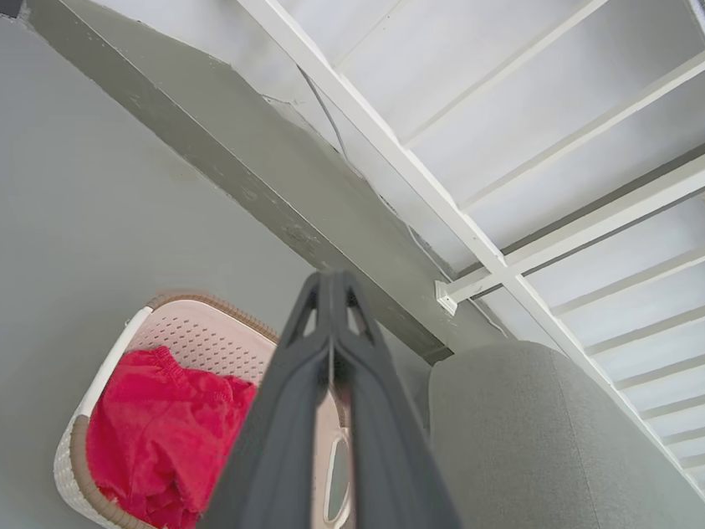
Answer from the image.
Seen from the camera, which is farther off, pixel 243,112 or pixel 20,308?
a. pixel 243,112
b. pixel 20,308
a
If you stretched a string from pixel 690,215 straight to pixel 132,438, how long would it be?
a. 2506 millimeters
b. 10612 millimeters
c. 1218 millimeters
d. 5157 millimeters
c
how about pixel 274,54, is it farther than 2000 millimeters from the camera
a. Yes
b. No
b
